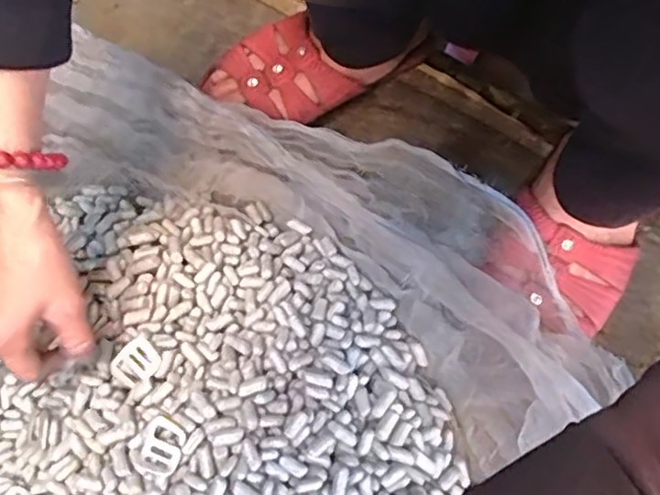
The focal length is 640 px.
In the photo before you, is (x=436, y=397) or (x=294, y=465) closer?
(x=294, y=465)

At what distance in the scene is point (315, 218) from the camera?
501 millimetres

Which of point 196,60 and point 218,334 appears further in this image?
point 196,60

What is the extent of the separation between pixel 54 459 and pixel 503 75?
562 mm

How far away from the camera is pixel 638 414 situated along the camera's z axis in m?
0.274

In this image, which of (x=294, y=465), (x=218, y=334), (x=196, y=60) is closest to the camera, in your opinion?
(x=294, y=465)

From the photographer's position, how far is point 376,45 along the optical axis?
512 millimetres

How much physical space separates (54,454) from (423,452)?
0.249m

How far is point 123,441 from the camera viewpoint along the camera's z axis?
1.346ft

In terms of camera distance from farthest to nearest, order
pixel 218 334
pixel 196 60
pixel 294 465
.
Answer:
1. pixel 196 60
2. pixel 218 334
3. pixel 294 465

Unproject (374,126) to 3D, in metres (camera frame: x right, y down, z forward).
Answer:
(0.038, -0.104, 0.554)

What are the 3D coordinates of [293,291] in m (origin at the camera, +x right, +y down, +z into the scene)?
(-0.026, 0.032, 0.460)

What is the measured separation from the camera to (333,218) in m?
0.495

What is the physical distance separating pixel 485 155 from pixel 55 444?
1.320 ft

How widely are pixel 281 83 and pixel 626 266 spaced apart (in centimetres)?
29.7

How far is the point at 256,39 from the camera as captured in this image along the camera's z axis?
1.779ft

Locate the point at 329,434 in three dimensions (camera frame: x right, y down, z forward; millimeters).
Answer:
(0, 119, 406)

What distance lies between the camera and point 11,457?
1.456 feet

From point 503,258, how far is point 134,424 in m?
0.285

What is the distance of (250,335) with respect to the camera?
0.443m

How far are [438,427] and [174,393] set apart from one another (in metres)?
0.185

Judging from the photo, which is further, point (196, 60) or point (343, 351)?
point (196, 60)

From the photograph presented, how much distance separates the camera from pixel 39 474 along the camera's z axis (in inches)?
16.68
